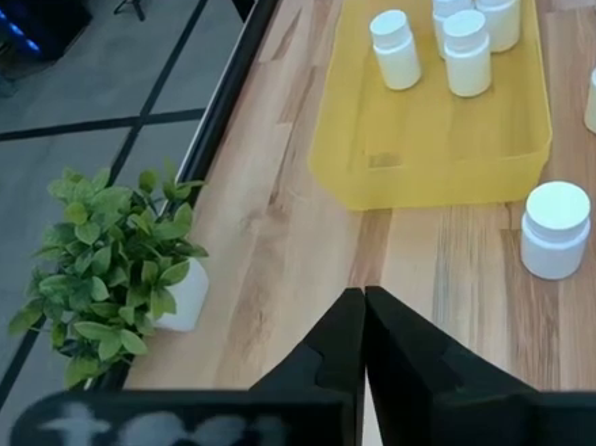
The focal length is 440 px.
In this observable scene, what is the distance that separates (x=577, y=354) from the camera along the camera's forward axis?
274 mm

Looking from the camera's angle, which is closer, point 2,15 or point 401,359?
point 401,359

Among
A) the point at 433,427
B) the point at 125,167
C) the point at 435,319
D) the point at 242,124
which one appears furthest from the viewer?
the point at 125,167

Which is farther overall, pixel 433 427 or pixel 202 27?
pixel 202 27

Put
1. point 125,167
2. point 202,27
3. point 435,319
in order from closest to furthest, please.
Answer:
point 435,319, point 125,167, point 202,27

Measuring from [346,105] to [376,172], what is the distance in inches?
5.23

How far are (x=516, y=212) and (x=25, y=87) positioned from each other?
3.155m

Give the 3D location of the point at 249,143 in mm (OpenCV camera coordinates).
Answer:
(-55, -92, 515)

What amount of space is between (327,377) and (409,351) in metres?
0.016

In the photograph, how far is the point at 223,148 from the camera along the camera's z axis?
0.530m

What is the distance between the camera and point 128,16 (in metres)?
2.755

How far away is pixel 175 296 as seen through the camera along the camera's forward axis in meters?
0.371

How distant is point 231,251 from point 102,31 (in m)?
2.871

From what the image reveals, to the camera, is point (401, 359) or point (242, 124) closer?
point (401, 359)

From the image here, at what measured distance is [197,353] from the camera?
1.295 feet

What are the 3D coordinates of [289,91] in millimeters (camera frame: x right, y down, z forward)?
(-9, -159, 537)

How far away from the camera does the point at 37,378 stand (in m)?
1.497

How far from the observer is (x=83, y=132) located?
2.236 metres

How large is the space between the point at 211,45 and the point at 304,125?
6.355 ft

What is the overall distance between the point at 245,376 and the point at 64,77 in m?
2.795

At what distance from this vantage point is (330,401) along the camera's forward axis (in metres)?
0.034

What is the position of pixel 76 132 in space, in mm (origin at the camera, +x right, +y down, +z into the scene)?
(-1094, -452, 2259)

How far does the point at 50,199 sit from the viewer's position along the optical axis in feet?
6.654
